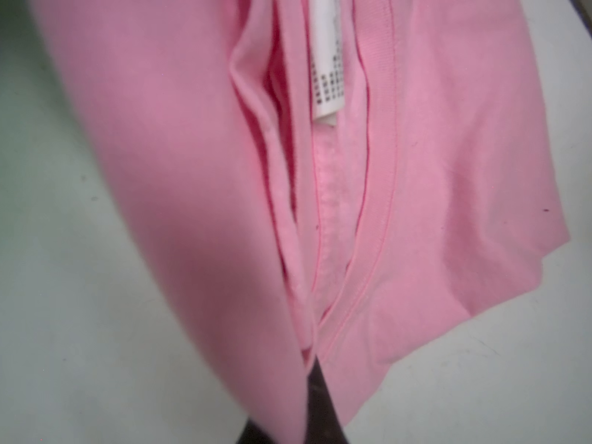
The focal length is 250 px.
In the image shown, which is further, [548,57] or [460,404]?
[460,404]

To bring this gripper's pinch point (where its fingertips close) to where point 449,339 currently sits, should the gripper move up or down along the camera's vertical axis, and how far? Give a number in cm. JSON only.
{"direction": "down", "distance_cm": 2.2}

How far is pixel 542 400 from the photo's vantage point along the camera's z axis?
0.558ft

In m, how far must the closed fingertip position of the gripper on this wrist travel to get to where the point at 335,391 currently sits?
0.081

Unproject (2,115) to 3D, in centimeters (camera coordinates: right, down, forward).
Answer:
(-18.3, -6.2, 15.2)

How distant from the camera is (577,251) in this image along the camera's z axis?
15.5 centimetres

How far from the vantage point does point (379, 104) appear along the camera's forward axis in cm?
12.6

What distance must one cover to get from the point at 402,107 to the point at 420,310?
11.0cm

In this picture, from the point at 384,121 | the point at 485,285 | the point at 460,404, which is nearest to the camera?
the point at 384,121

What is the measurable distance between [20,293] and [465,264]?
0.933 ft

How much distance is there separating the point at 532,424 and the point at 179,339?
246 mm

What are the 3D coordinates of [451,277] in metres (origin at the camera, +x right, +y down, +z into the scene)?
(0.093, 0.031, 0.150)

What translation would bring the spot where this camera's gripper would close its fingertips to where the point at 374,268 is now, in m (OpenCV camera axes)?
(0.045, -0.024, 0.045)

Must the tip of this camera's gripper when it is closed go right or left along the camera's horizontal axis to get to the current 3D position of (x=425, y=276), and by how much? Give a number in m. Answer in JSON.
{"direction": "right", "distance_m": 0.077}

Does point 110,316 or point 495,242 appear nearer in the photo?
point 495,242

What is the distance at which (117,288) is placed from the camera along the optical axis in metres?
0.164

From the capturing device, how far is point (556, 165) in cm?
14.6

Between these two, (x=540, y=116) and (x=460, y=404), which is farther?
(x=460, y=404)

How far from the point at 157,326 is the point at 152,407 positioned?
56 mm

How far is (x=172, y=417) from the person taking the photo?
0.572 feet

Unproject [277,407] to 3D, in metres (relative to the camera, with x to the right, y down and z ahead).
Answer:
(-0.005, 0.046, 0.067)

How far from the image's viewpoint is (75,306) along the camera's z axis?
0.166 meters

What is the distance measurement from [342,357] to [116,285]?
0.151m

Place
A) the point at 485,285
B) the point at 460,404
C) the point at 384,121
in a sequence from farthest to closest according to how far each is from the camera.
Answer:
the point at 460,404 > the point at 485,285 > the point at 384,121

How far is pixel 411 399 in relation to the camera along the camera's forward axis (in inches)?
6.69

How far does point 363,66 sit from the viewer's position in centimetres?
12.1

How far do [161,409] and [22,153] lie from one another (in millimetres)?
181
